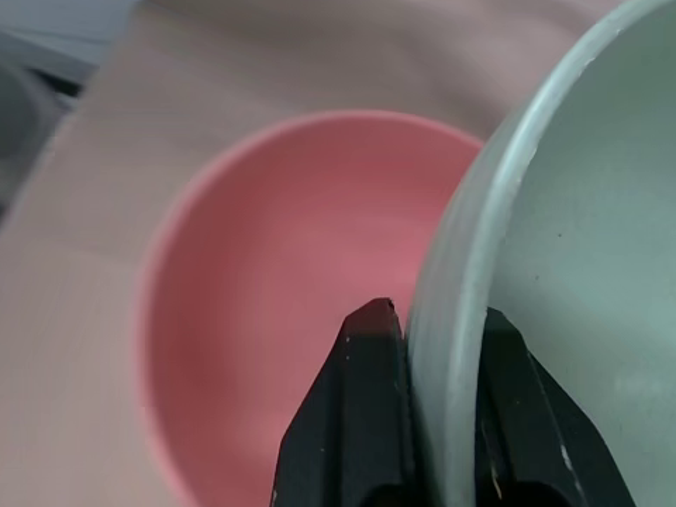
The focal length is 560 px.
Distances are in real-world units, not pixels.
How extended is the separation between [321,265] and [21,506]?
0.379ft

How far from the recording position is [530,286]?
0.373 ft

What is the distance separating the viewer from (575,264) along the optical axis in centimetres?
11.6

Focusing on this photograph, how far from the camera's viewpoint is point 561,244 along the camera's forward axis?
11.4 cm

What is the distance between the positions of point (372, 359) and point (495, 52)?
255 millimetres

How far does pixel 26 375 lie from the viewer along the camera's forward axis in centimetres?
17.8

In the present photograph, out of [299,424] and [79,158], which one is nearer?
[299,424]

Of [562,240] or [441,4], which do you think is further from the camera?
[441,4]

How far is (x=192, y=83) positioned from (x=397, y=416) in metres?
0.21

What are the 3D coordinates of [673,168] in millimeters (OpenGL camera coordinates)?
(72, 18, -115)

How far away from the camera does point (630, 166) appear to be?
0.11m

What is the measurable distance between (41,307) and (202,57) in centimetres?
12.3

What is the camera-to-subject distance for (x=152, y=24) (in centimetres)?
24.1

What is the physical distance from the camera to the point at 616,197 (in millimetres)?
115

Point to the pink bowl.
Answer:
(272, 321)

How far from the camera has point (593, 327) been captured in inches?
4.73

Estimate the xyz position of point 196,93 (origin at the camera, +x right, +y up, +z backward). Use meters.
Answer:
(-0.059, 0.067, -0.234)
